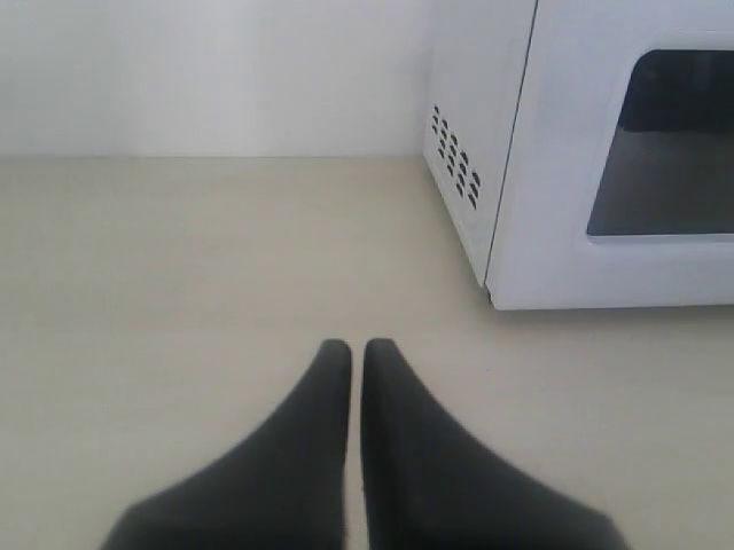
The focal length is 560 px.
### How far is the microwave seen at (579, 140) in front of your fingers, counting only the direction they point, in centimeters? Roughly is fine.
about 22 cm

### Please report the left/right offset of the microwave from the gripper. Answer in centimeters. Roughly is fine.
12 cm right

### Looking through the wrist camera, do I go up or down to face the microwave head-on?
up

